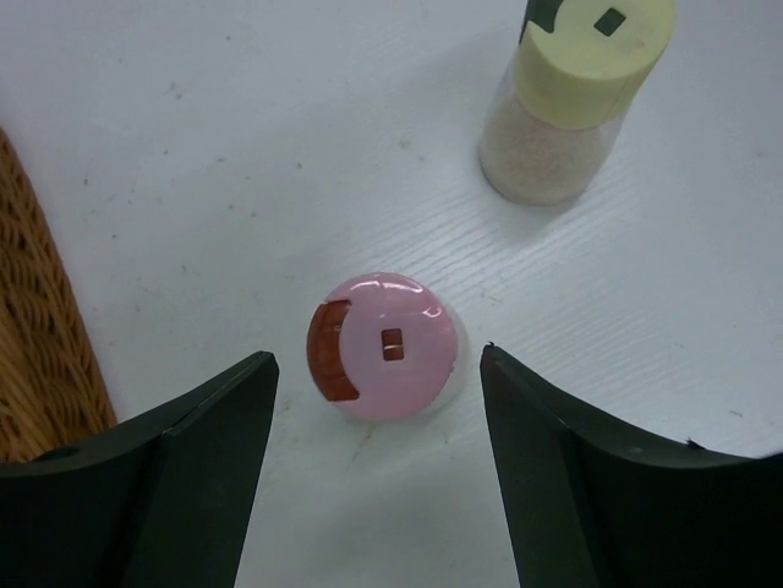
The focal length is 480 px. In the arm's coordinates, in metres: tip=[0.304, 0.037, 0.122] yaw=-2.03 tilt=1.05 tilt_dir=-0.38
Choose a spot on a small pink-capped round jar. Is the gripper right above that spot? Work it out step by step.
Small pink-capped round jar: at (389, 344)
Going straight down, the gripper lands at: (377, 360)
Error right in the picture ≈ 0.003 m
Error up in the picture ≈ 0.005 m
Picture right, in the arm's axes = (cos(yaw), sin(yaw)) = (cos(-2.03), sin(-2.03)) = (-0.443, -0.896)
Picture up, in the arm's axes = (-sin(yaw), cos(yaw)) = (0.896, -0.443)
Move = error right × picture right + error up × picture up = 0.003 × (-0.443, -0.896) + 0.005 × (0.896, -0.443) = (0.003, -0.005) m
Goal = tip + move = (0.304, 0.037) + (0.003, -0.005) = (0.307, 0.032) m
Length of the move = √(0.003² + (-0.005)²) = 0.006 m
Lined up (within 0.02 m)? 0.006 < 0.02, so yes
